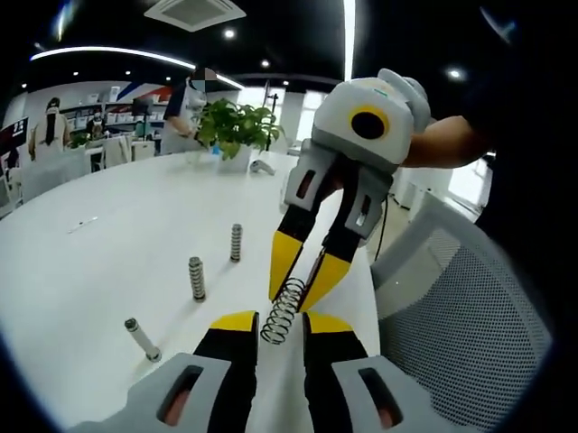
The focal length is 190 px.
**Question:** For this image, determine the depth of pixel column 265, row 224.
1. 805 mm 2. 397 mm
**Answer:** 2.

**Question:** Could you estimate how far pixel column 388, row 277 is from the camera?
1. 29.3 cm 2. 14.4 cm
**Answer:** 1.

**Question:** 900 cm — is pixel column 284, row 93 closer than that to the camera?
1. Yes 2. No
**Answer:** 1.

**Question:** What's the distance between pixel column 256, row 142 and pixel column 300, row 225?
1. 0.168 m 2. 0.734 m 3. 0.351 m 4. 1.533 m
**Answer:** 2.

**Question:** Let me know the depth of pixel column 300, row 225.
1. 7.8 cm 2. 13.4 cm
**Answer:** 2.

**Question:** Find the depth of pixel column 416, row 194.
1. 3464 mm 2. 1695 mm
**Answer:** 1.

